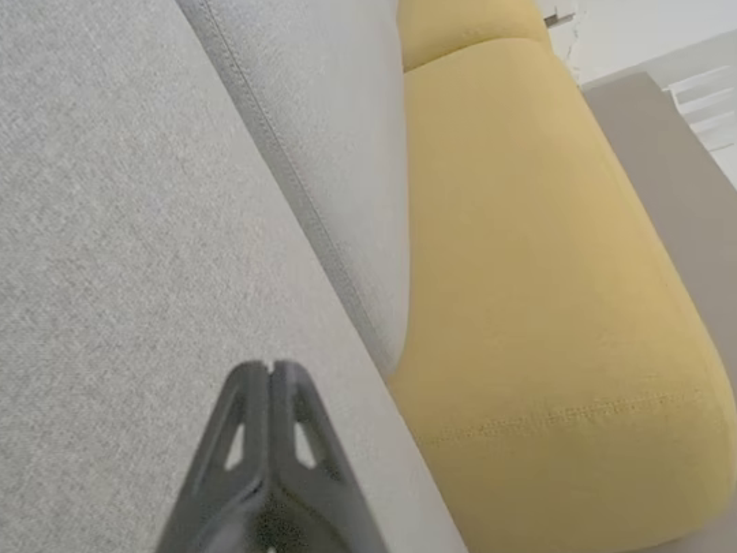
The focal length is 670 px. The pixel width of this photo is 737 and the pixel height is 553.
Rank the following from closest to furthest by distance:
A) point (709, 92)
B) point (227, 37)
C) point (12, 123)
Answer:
point (12, 123) → point (227, 37) → point (709, 92)

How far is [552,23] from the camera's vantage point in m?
2.334

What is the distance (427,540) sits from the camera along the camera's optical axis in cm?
50.8

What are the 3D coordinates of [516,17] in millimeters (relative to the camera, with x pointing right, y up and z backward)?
(346, 618, -1702)

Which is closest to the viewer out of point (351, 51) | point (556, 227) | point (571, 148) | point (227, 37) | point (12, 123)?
point (12, 123)

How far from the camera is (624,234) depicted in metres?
0.970

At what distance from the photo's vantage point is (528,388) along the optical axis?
78.9cm

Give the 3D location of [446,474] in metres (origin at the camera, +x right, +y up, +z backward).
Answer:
(0.093, -0.237, -0.805)

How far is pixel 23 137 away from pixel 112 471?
109mm

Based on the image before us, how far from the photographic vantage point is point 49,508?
168mm

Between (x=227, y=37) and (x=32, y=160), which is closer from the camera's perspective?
(x=32, y=160)

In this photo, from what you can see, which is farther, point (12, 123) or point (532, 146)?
point (532, 146)

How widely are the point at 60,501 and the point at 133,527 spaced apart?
0.031 meters

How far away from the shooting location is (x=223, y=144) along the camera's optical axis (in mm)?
362

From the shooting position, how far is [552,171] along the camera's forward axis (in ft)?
3.643

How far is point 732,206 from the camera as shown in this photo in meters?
1.379

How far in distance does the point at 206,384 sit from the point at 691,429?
2.178ft

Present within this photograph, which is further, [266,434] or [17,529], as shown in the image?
[17,529]

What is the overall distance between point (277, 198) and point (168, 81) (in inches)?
5.44

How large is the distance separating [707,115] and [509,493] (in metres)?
1.541

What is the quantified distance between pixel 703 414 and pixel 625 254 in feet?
0.798

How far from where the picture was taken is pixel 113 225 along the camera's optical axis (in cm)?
23.0

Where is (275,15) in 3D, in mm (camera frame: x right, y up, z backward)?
(-85, 236, -613)
